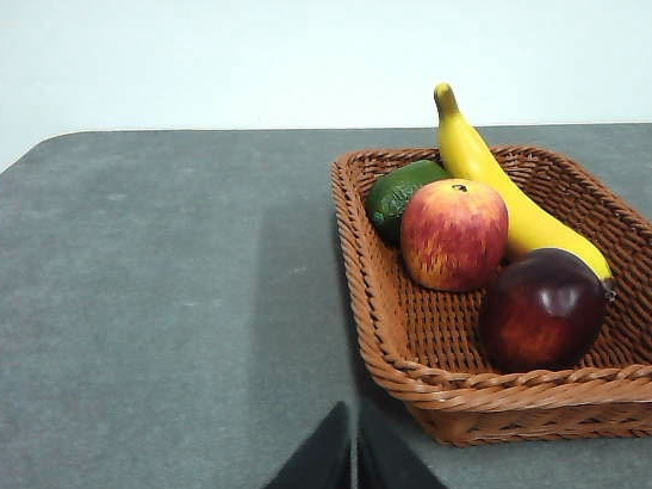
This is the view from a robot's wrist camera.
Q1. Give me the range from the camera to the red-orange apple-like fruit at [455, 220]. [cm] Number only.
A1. 32.8

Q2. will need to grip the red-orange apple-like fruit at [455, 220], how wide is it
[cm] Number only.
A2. 6.7

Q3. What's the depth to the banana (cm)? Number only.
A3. 36.1

